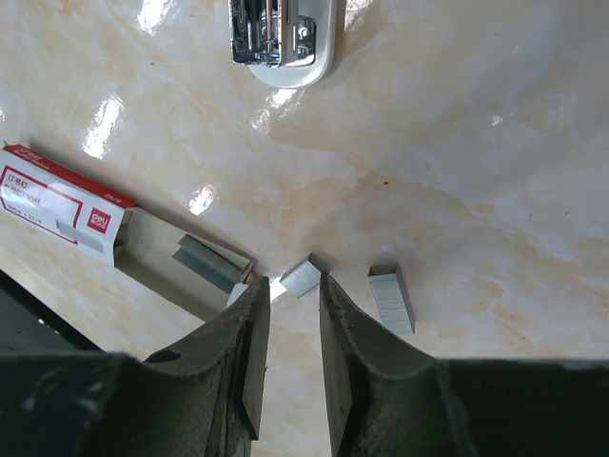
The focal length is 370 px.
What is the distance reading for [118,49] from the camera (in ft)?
0.482

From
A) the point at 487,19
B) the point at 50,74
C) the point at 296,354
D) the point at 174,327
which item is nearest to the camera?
the point at 487,19

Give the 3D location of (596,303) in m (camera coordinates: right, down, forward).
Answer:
(0.110, 0.027, 0.140)

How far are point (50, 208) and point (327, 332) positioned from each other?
15.4 cm

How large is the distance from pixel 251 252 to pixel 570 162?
5.16 inches

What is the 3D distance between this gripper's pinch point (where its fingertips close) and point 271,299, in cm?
4.7

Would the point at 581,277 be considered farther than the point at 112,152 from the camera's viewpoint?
No

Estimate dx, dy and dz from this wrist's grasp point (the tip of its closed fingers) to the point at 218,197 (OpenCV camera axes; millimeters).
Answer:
(-35, -36, 21)

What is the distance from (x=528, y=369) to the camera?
0.034 metres

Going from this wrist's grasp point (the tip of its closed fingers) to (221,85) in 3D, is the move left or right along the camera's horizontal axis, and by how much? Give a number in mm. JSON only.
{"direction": "left", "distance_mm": 28}

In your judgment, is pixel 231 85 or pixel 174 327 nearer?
pixel 231 85

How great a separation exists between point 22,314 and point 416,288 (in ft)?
0.960

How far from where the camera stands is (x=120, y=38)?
0.474 ft

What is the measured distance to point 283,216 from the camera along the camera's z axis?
164mm

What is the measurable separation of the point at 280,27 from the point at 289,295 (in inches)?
4.88

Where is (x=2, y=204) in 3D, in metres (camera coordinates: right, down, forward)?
(-0.153, -0.014, 0.187)

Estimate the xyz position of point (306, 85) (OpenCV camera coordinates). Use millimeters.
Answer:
(1, -48, 123)

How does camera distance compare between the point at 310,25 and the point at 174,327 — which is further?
the point at 174,327

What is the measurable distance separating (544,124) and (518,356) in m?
0.102

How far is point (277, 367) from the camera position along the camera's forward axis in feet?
0.724

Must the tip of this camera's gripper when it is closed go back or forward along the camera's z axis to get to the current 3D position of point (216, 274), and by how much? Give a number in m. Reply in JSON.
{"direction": "forward", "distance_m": 0.038}

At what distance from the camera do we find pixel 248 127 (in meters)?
0.147

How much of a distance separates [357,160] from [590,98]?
0.073 m

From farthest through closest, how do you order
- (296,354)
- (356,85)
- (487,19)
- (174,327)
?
(174,327) → (296,354) → (356,85) → (487,19)

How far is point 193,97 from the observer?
148mm

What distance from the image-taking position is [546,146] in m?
0.118

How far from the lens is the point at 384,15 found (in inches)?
4.48
